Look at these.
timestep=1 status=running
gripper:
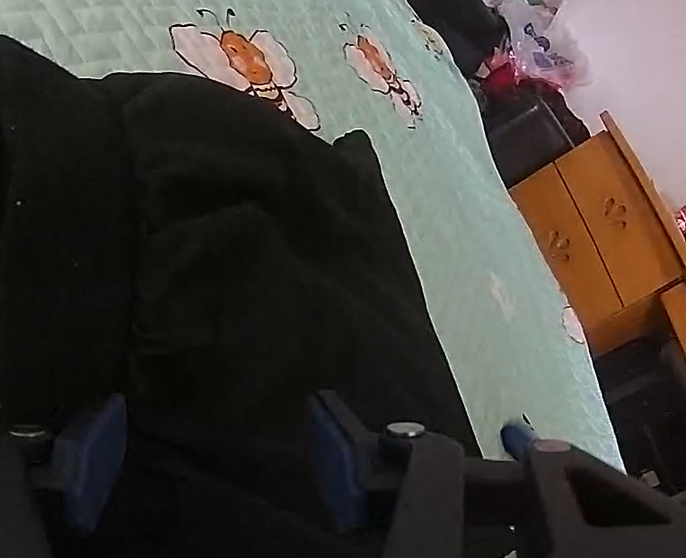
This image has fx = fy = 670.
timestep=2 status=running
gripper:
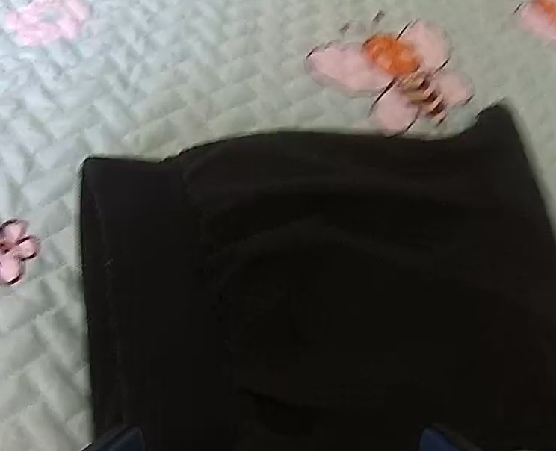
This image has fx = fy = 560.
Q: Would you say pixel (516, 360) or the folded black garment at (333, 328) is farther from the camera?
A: pixel (516, 360)
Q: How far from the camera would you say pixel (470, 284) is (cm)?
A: 26.2 cm
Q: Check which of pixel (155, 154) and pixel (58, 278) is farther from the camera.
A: pixel (155, 154)
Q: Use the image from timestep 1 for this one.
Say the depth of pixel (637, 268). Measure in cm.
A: 133.9 cm
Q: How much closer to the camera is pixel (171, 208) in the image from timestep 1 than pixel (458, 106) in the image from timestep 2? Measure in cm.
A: 21.4 cm
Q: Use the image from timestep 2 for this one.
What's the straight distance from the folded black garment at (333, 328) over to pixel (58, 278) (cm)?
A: 12.1 cm
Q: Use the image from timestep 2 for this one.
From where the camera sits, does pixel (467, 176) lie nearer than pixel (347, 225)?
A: no
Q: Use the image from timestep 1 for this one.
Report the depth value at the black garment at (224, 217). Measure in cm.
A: 19.2 cm
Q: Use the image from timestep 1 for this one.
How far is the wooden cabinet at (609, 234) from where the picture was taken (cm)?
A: 139.9 cm
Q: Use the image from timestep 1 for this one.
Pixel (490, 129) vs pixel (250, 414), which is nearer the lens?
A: pixel (250, 414)
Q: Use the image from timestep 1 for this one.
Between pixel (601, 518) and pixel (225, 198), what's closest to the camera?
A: pixel (601, 518)
